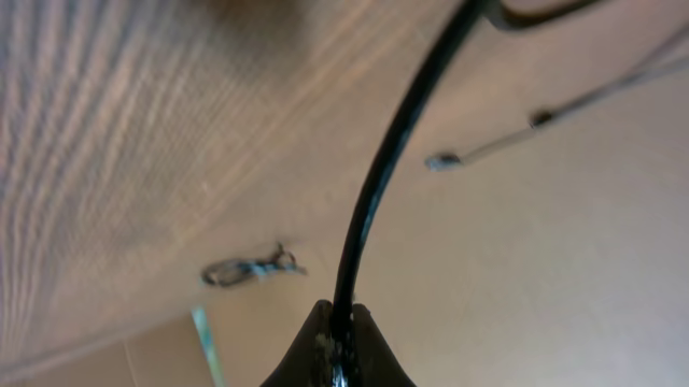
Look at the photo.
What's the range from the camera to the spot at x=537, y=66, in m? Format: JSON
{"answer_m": 0.192}
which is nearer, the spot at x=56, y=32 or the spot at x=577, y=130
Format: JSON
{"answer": "spot at x=56, y=32"}
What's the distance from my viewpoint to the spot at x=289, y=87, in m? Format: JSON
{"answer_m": 0.109}
